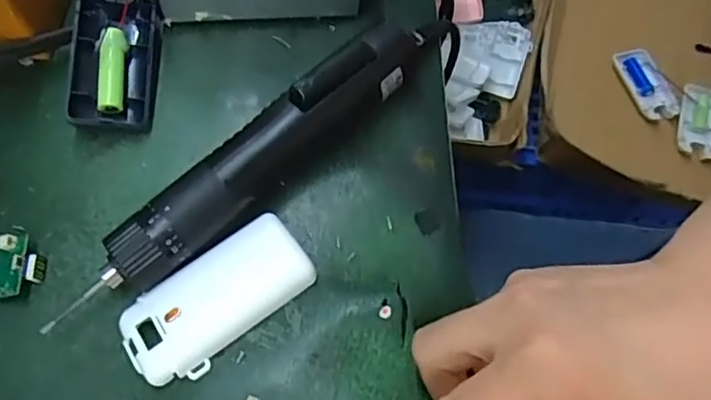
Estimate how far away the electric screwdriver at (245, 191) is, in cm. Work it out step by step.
Edges: (45, 327), (456, 27)
Real size parallel to the image plane ≈ 27.2 cm
Size in pixels = sqrt((456 - 45)^2 + (327 - 27)^2) = 509 px
Focal length ≈ 590 px
Depth = focal length * real size / size in pixels = 590 * 27.2 / 509 = 31.5 cm
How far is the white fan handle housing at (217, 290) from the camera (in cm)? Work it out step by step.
Edges: (132, 364), (296, 240)
Real size parallel to the image plane ≈ 10.1 cm
Size in pixels = sqrt((296 - 132)^2 + (364 - 240)^2) = 206 px
Depth = focal length * real size / size in pixels = 590 * 10.1 / 206 = 28.9 cm
